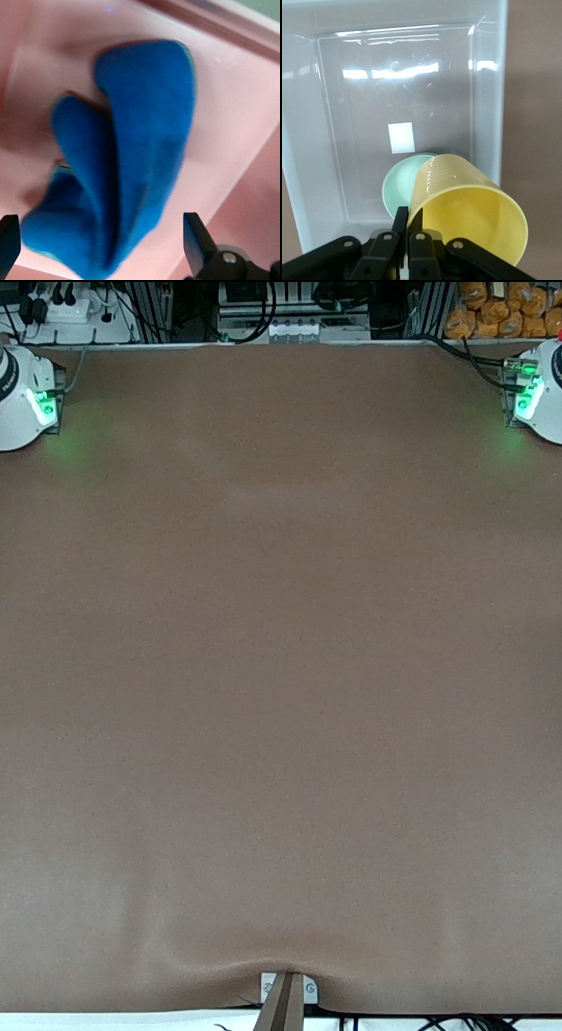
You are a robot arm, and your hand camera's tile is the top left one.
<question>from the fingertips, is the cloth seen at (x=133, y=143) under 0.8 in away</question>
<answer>No</answer>
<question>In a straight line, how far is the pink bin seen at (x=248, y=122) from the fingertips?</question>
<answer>0.146 m</answer>
